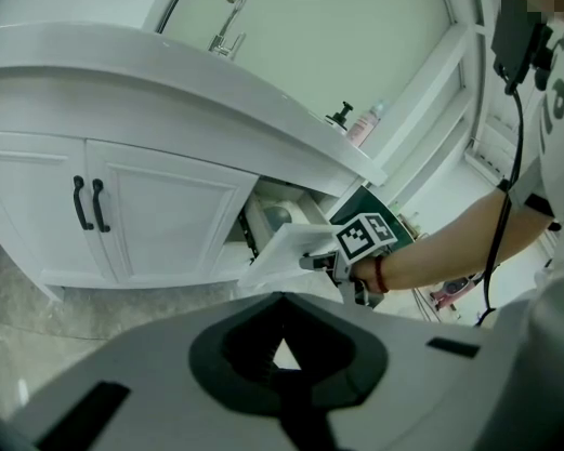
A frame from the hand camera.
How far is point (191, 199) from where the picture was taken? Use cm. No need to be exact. 28
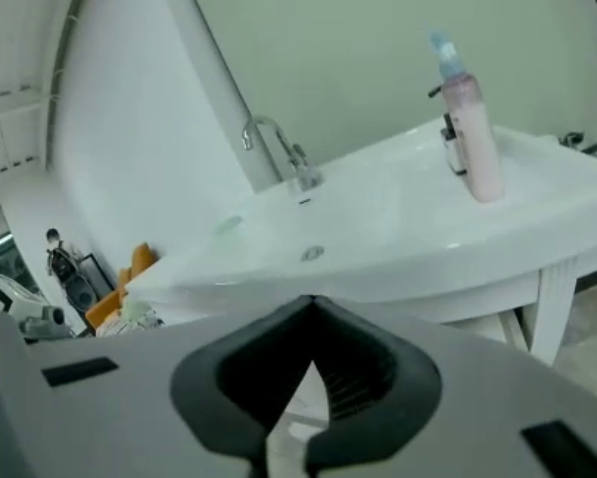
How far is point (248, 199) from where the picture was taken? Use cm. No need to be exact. 90
